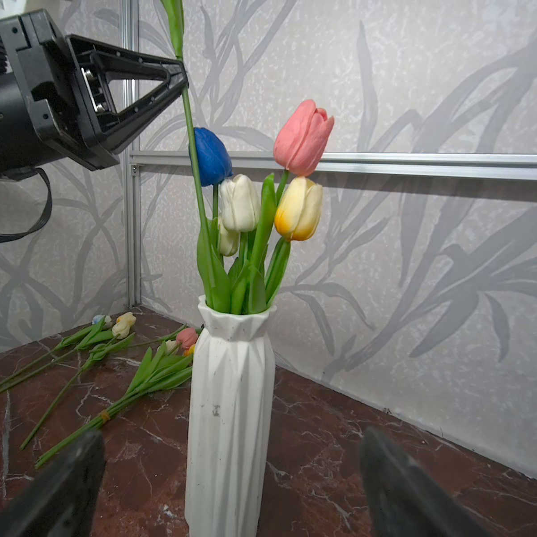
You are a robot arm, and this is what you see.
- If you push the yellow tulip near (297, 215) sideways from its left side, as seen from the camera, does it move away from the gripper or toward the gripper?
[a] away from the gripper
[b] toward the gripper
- [a] away from the gripper
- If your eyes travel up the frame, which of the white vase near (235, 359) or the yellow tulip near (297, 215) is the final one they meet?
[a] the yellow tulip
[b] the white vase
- [a] the yellow tulip
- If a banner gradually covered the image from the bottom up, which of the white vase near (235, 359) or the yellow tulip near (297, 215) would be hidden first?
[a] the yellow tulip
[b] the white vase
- [b] the white vase
